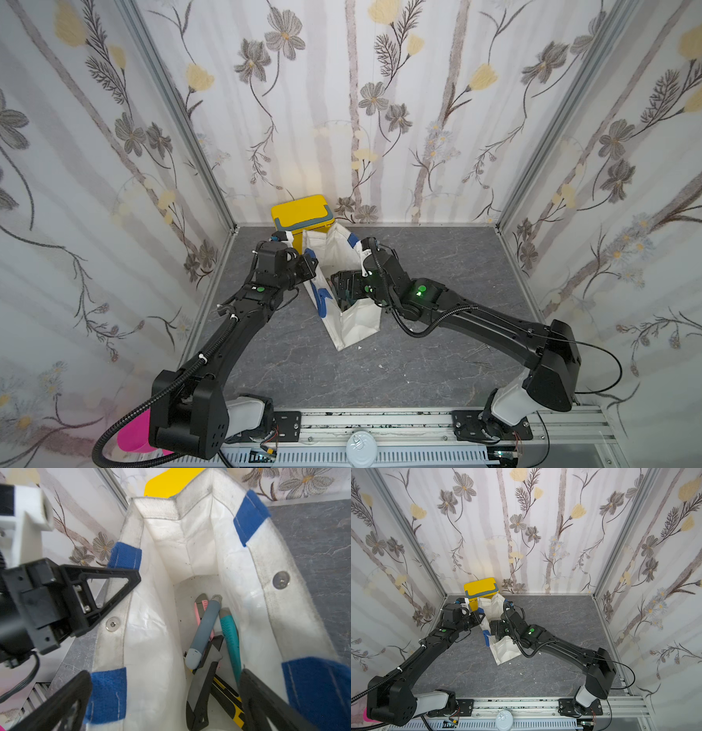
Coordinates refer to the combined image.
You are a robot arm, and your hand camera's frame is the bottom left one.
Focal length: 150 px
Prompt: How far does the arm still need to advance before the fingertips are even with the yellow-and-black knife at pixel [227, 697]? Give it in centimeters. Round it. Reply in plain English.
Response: Along the gripper's pointing direction, the yellow-and-black knife at pixel [227, 697] lies ahead of the fingertips by 9 centimeters.

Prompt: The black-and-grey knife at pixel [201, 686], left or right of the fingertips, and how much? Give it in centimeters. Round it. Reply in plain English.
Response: I need to move sideways to line up with the black-and-grey knife at pixel [201, 686], and the move is 6 centimeters to the right.

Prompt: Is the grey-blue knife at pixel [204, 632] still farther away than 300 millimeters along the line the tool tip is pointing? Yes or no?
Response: No.

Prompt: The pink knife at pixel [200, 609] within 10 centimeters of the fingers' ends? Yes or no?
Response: No.

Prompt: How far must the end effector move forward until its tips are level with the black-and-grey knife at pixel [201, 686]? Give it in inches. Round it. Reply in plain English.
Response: The axial distance from the jaws to the black-and-grey knife at pixel [201, 686] is 4 inches.

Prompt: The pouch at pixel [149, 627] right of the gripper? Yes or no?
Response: No.

